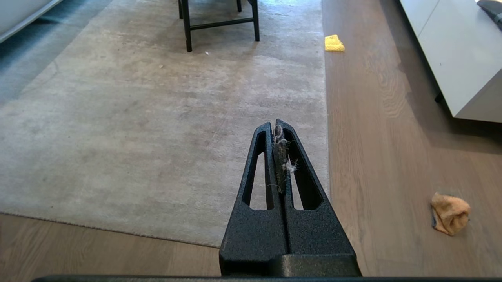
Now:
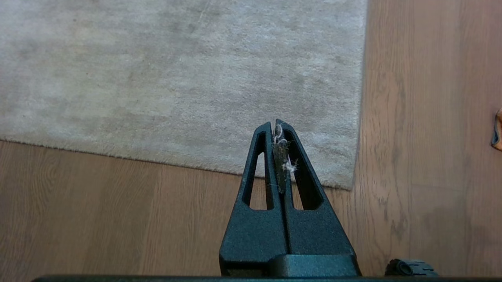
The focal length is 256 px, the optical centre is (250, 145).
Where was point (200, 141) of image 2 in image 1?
[209, 223]
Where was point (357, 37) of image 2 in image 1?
[323, 150]
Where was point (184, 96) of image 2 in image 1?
[198, 190]
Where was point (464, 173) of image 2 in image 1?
[417, 250]
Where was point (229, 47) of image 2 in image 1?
[233, 156]
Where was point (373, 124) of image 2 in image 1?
[341, 211]
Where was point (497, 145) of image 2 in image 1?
[436, 226]
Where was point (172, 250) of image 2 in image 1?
out of view
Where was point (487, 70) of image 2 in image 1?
[417, 172]
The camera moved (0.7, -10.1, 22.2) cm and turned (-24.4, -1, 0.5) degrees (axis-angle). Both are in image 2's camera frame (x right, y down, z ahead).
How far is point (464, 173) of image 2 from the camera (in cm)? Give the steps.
In image 1: (417, 250)
Lens distortion: small
With the camera's turn undone = (417, 250) rotated by (24.4, 1, -0.5) degrees = (411, 135)
Parallax in x = 411 − 464 = -53 px
Pixels from centre = 411 − 250 = 161 px
Depth = (focal length × move right − pixels from centre × move ahead) ÷ parallax = (256 × 0.7 − 161 × 22.2) ÷ (-53) = (179.2 − 3574.2) ÷ (-53) = -3395 ÷ (-53) = 64.1 cm
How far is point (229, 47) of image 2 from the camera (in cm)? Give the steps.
In image 1: (233, 156)
Lens distortion: small
With the camera's turn undone = (233, 156) rotated by (24.4, 1, -0.5) degrees = (236, 42)
Parallax in x = 236 − 229 = 7 px, too small to triangulate
Depth by eye ≈ 70.7 cm
